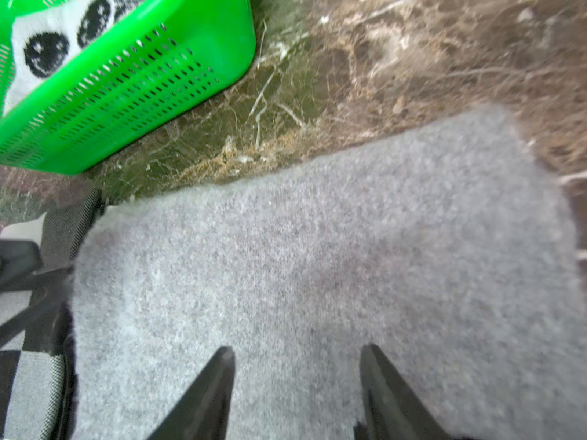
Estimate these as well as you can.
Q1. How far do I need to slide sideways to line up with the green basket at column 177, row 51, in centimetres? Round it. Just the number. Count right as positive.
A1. -9

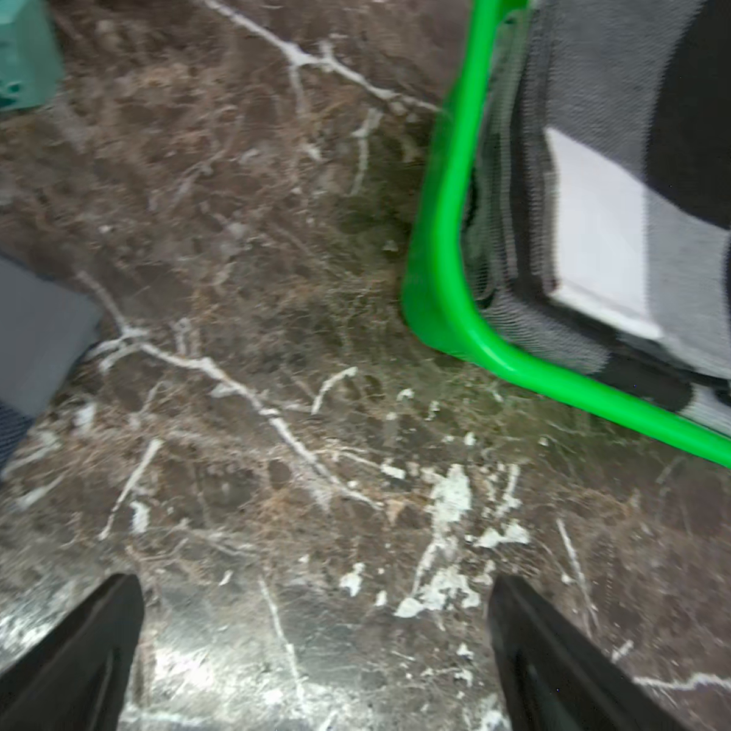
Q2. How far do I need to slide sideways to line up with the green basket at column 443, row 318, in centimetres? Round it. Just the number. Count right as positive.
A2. 6

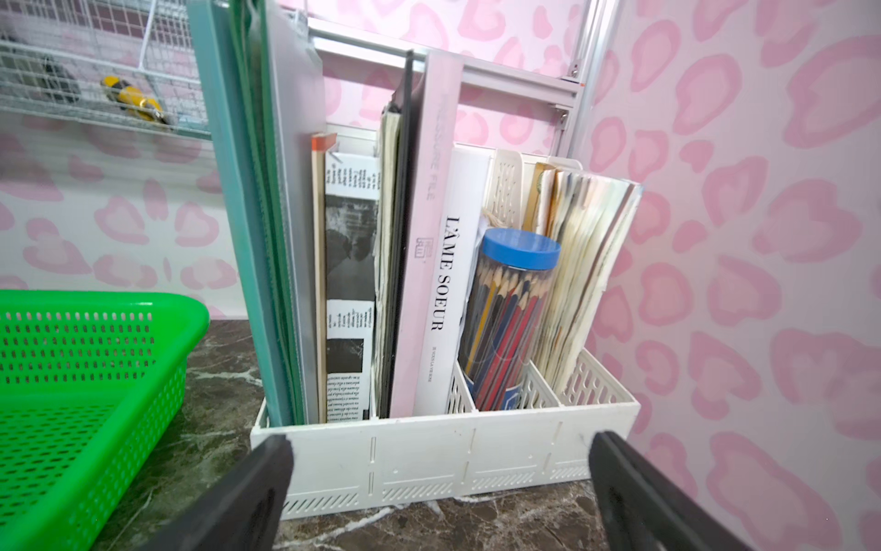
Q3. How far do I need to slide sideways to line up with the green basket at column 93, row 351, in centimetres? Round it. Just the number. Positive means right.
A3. -36

